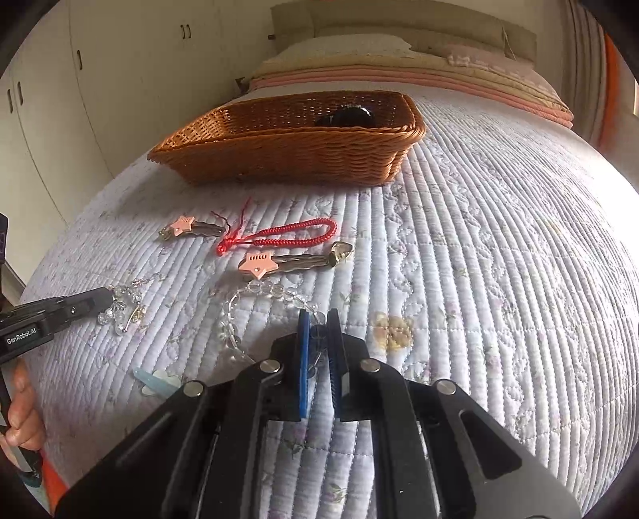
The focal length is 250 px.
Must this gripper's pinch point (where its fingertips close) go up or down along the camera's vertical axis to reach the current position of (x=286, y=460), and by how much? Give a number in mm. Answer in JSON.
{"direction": "down", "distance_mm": 52}

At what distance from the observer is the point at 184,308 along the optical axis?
144 millimetres

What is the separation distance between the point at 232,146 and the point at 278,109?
17.4cm

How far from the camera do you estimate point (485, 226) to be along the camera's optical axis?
0.164 m

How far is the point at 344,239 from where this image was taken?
6.64 inches

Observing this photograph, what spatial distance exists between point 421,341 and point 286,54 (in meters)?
1.354

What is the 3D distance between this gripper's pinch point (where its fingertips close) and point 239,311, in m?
0.048

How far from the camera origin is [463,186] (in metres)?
0.204

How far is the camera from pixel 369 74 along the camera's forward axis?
0.837 meters

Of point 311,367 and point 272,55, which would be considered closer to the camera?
point 311,367

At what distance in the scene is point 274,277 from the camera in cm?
15.1

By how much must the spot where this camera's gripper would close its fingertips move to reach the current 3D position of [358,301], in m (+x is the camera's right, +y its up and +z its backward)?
(0.021, 0.014, -0.004)

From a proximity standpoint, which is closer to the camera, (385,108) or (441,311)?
(441,311)

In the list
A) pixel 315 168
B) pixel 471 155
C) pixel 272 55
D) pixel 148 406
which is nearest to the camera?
pixel 148 406

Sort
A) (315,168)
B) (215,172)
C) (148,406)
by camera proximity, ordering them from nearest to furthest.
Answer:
(148,406), (315,168), (215,172)

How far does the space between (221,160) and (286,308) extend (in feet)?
0.517

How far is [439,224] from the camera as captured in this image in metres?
0.170

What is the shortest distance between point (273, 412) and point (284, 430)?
36mm

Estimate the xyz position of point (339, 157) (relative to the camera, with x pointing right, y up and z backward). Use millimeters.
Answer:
(17, 81, -183)

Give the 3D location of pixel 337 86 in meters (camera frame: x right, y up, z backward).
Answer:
(0.068, 0.630, -0.734)

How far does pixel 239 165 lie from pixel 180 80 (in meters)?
1.617

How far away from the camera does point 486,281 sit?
131mm

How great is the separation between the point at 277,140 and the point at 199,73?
181.3cm

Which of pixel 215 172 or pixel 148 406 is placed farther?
pixel 215 172

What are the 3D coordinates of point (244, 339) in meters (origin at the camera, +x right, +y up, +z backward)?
(-0.040, -0.043, -0.124)

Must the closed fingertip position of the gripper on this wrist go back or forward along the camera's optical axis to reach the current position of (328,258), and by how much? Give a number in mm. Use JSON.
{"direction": "forward", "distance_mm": 22}

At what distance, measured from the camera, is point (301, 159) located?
0.194 m
